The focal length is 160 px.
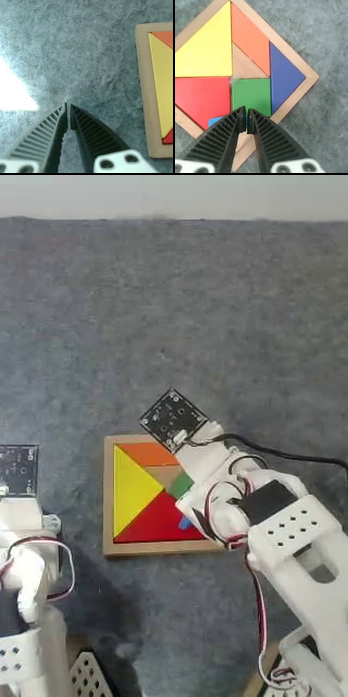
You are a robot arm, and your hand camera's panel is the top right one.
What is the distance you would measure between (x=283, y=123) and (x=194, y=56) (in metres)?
0.11

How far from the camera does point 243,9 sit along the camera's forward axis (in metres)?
0.16

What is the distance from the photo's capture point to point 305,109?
0.17 metres

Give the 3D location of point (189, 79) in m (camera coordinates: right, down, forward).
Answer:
(-0.069, -0.007, 0.153)

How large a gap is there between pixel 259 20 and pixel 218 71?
6.5 centimetres

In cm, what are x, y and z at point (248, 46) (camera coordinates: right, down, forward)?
(-1.3, -3.9, 16.2)

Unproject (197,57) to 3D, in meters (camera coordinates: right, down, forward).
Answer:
(-0.062, -0.028, 0.156)

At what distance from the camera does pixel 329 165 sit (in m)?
0.18

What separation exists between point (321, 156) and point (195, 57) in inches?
6.40

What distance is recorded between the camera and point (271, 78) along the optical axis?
16.4cm

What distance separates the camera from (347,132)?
179 mm

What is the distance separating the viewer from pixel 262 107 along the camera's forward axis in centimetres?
16.0

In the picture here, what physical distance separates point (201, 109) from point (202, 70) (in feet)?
0.12

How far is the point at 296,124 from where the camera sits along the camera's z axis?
172 mm

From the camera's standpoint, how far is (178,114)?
15.0cm

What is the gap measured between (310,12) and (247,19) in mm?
67

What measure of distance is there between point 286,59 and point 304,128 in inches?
2.88

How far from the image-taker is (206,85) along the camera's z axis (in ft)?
0.51
